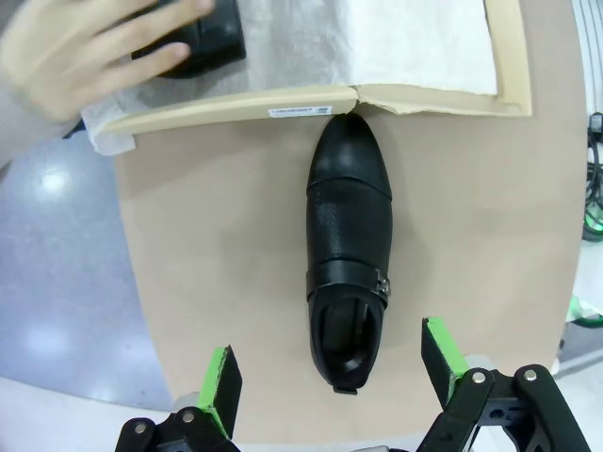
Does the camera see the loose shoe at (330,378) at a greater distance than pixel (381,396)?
no
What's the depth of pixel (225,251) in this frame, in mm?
381
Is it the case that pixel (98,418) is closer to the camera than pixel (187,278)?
no
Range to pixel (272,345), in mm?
413
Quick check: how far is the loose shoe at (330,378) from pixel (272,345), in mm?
114
